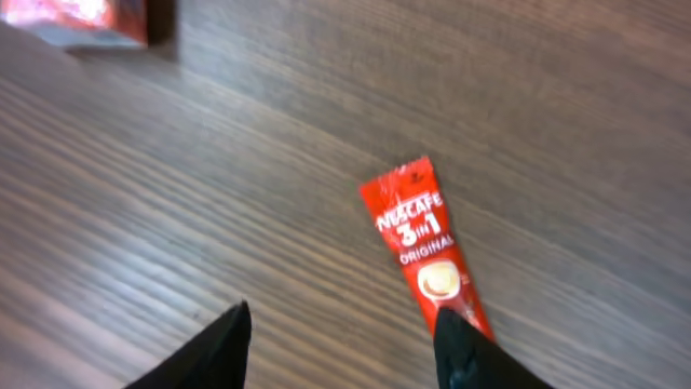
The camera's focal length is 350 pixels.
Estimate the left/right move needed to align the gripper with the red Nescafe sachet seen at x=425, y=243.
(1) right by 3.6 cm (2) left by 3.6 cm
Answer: 1
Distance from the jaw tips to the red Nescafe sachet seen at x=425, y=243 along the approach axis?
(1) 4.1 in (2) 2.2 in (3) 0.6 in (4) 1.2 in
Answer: 2
